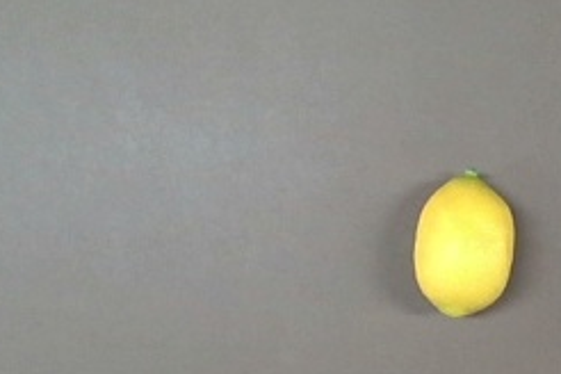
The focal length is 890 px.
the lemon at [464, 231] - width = 0.061 metres
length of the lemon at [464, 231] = 0.089 metres
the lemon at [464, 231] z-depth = 0.541 metres
